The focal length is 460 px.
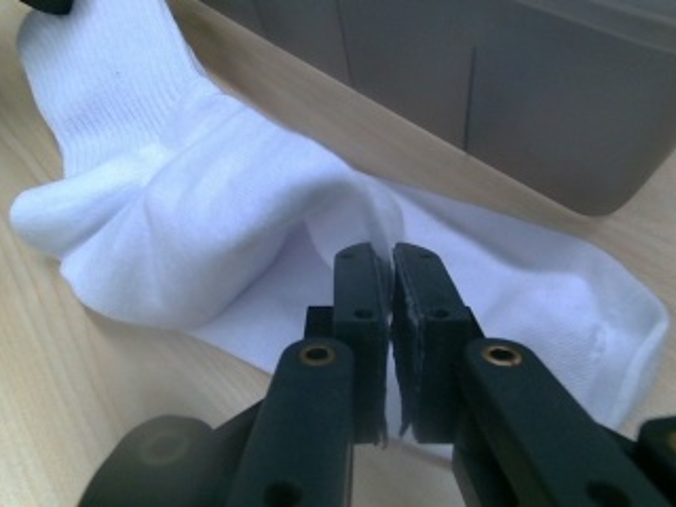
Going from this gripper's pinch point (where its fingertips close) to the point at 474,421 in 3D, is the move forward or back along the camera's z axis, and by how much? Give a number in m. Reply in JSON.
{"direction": "back", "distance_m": 0.042}

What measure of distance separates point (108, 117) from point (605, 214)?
0.191 metres

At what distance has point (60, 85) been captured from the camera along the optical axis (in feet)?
0.634

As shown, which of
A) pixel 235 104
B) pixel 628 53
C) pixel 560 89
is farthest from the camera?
pixel 235 104

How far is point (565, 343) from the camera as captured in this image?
0.445 feet

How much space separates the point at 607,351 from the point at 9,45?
333 millimetres

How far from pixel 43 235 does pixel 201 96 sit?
0.075m

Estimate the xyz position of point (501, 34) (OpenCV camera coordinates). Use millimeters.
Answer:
(44, -58, 121)

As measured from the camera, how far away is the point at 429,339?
7.6cm

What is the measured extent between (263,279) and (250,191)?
37mm

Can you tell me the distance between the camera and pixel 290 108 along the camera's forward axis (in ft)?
0.665

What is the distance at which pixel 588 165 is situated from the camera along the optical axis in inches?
5.32

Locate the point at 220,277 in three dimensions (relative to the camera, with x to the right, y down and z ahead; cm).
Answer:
(-3.3, 0.7, 12.8)

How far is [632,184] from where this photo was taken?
0.452 feet

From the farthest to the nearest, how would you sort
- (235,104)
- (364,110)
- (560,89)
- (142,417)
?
1. (364,110)
2. (235,104)
3. (142,417)
4. (560,89)

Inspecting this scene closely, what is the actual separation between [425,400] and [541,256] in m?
0.093

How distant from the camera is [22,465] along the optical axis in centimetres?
14.0

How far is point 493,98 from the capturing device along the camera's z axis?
14.2cm

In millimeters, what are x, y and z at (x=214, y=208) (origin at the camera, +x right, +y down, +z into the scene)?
(-33, -12, 124)

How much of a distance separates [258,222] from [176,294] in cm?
3.7

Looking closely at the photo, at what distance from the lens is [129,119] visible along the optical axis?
0.184 metres

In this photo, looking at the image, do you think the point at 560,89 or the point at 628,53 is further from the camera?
the point at 560,89

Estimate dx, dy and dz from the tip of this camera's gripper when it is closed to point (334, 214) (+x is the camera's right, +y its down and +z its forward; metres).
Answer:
(-0.011, -0.016, 0.007)

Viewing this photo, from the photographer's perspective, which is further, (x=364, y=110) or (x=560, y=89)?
(x=364, y=110)

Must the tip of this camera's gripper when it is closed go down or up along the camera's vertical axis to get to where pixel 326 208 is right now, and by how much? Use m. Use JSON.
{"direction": "up", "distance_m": 0.018}

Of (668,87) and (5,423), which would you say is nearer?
(668,87)

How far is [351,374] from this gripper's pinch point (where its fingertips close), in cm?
4.9
